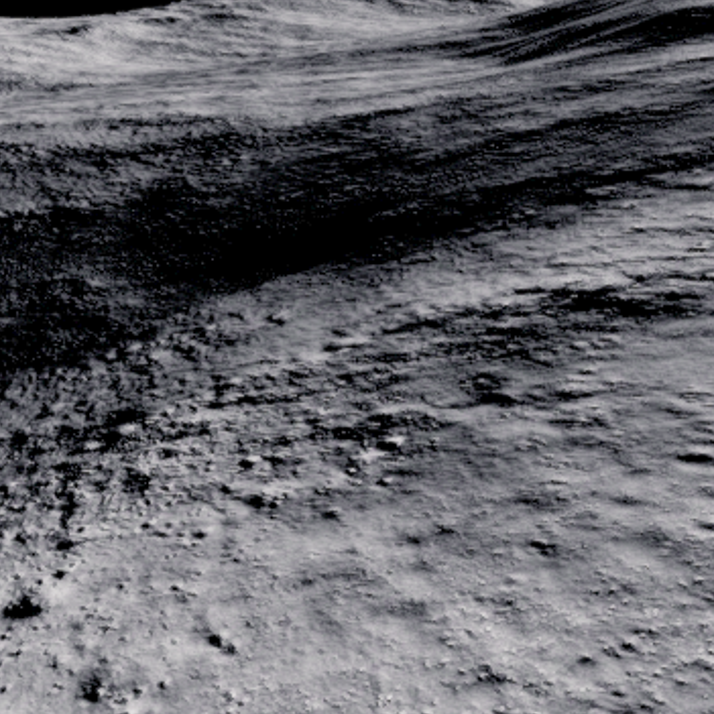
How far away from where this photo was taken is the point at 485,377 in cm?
1961

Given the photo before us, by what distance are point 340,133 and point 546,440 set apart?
2485 inches

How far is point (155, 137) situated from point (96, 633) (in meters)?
83.9

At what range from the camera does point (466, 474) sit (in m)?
14.5

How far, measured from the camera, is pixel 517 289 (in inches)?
1045

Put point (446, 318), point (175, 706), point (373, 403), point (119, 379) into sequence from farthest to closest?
point (119, 379), point (446, 318), point (373, 403), point (175, 706)

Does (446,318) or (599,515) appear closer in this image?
(599,515)

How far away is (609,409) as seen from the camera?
15.2m

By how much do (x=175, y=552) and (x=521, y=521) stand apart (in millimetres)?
8365

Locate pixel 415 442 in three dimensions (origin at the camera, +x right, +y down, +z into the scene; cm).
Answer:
(160, 231, 1708)

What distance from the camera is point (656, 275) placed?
2274cm

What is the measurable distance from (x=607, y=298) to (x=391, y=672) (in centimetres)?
1687

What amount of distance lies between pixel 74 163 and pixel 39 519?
69335mm

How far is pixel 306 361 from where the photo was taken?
2767cm

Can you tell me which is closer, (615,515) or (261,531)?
(615,515)

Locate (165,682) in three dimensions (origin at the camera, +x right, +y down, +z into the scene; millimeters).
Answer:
(-3196, 5548, 11062)

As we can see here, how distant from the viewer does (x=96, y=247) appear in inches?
2279

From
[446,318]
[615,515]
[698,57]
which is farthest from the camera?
[698,57]

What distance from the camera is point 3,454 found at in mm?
30197

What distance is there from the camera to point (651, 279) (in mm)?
22522

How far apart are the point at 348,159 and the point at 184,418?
4046cm

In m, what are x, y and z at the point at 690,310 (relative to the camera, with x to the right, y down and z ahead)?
(10.31, -1.46, 19.08)

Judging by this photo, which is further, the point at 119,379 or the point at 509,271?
the point at 119,379
